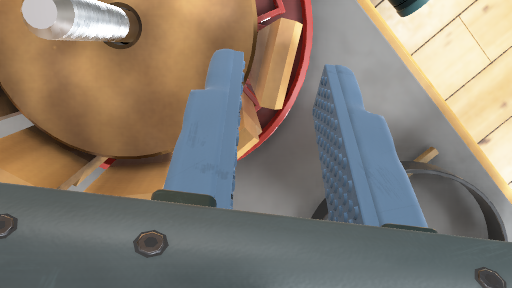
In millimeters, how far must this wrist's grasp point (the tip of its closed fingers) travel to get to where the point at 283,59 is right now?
24

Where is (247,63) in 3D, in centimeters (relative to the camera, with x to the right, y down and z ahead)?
(-0.4, -4.0, 21.2)

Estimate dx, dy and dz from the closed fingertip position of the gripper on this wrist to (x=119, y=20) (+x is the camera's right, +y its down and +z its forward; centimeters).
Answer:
(-6.6, -3.1, 3.0)

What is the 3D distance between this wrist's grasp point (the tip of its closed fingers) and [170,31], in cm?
8.2

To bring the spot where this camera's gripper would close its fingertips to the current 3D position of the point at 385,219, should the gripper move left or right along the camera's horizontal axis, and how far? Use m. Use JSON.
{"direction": "right", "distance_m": 0.018}

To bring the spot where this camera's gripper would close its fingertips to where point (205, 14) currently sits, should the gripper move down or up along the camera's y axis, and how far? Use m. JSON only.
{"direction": "up", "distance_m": 0.041}

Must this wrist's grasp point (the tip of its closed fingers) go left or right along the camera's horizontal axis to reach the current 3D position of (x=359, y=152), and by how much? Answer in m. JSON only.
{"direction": "right", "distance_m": 0.018}

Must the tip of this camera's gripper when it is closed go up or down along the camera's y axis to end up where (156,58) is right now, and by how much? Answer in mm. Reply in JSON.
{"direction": "up", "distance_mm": 20}

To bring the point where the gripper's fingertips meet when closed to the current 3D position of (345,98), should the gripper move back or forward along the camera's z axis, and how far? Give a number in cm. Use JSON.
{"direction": "back", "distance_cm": 2.3}

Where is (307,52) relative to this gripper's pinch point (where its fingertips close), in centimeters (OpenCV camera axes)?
(3.1, -4.7, 17.2)

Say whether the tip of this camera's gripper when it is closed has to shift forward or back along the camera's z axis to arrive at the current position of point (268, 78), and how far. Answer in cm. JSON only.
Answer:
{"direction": "forward", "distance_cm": 2.2}

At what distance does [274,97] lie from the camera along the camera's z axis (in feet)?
0.57

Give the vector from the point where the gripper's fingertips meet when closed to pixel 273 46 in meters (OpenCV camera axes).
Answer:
(-0.001, -0.018, 0.023)

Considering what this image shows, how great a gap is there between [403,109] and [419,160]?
0.153 feet

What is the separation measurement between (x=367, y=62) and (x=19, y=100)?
260mm

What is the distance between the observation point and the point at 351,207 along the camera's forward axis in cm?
9.7

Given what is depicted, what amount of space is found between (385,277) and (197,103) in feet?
0.23

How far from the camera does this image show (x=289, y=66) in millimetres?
177

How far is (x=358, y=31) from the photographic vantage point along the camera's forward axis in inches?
13.79

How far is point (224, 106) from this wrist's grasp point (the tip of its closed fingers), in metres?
0.04
